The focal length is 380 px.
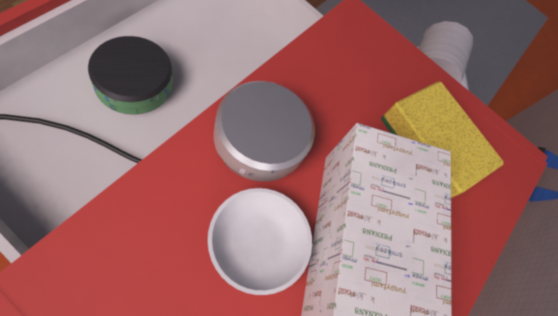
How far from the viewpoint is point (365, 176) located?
0.897 ft

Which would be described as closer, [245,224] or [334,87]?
[245,224]

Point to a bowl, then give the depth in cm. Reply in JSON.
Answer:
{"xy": [260, 241], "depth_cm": 30.5}

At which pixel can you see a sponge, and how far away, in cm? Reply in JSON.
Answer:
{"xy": [444, 131], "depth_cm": 35.9}

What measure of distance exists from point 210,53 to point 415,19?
887 millimetres

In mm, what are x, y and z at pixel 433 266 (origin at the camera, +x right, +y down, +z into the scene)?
(106, 74, 259)

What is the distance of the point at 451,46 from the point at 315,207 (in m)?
0.471

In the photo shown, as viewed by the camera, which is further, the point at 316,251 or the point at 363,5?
the point at 363,5

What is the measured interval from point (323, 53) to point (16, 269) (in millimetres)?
331

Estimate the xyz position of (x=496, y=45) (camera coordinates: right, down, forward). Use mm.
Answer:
(680, -352, 1187)

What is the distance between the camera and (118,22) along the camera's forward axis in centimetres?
45.8

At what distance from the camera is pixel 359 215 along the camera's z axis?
0.260 metres

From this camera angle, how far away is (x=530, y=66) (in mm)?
2334

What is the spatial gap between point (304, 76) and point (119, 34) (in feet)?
0.779

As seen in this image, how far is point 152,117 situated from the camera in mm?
421

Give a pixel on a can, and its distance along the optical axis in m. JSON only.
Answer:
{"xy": [130, 74], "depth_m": 0.396}

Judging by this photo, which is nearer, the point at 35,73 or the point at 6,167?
the point at 6,167

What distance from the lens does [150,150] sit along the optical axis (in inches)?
15.98

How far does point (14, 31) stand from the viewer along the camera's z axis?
0.363 m

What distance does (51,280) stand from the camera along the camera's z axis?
0.864ft
